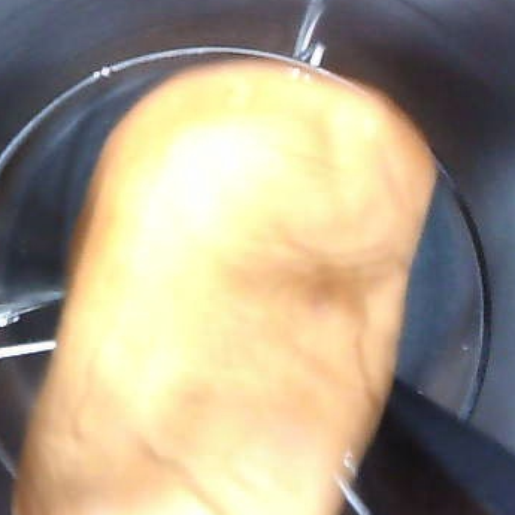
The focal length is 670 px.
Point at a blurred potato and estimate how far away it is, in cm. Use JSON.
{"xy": [223, 320], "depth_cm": 9.1}
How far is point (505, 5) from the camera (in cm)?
13.1
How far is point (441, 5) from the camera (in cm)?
13.5
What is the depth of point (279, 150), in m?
0.091
